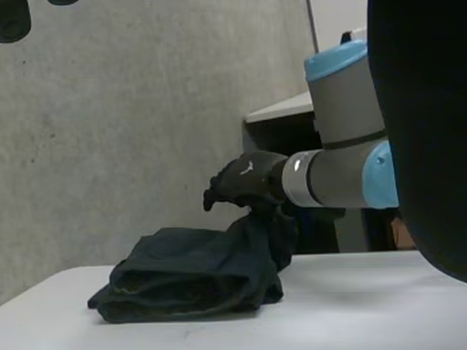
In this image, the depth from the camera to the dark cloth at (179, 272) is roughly 598 millimeters.
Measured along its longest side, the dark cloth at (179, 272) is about 234 millimeters.
